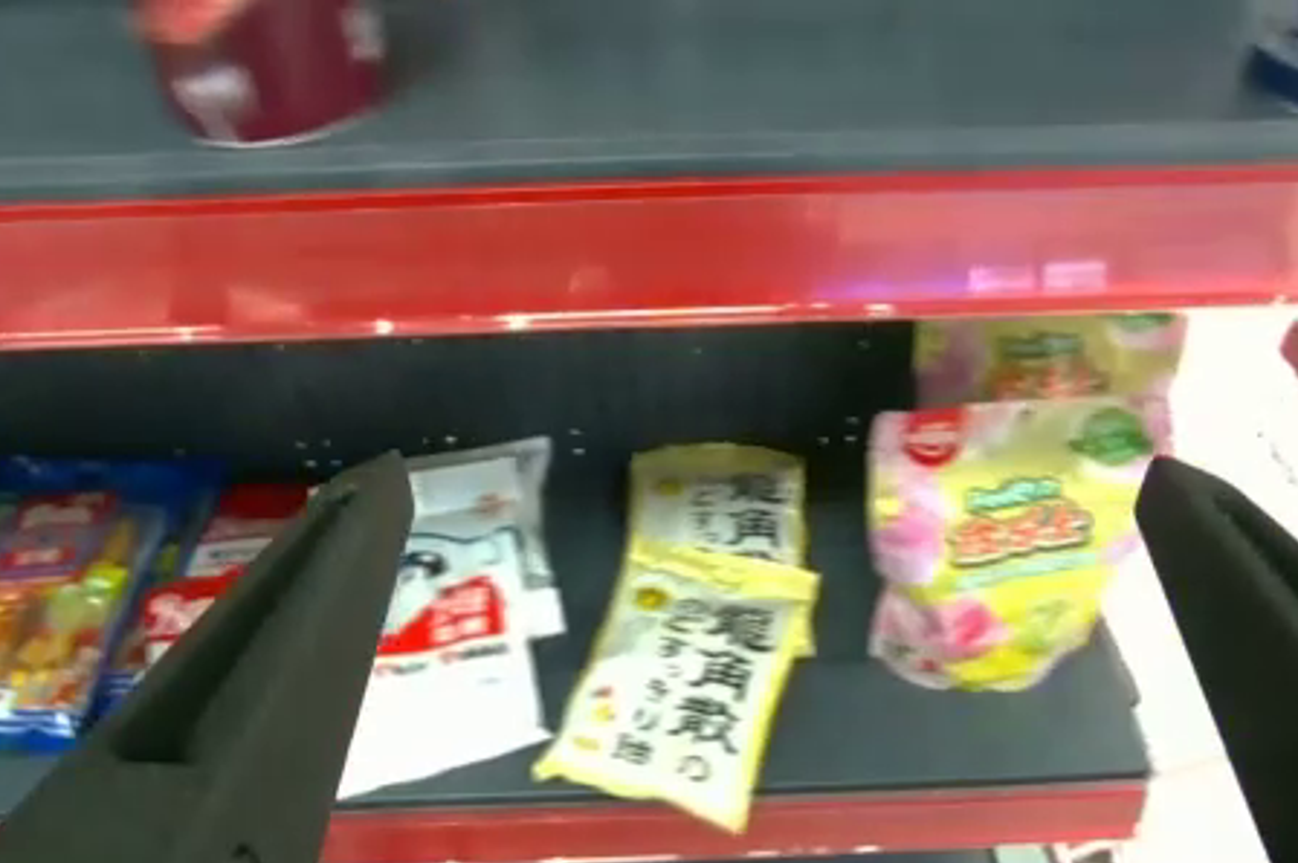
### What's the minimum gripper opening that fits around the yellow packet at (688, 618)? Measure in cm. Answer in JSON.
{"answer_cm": 12.3}

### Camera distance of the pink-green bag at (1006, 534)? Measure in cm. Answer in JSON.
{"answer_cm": 54.0}

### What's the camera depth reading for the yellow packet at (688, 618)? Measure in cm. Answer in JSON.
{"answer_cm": 63.3}

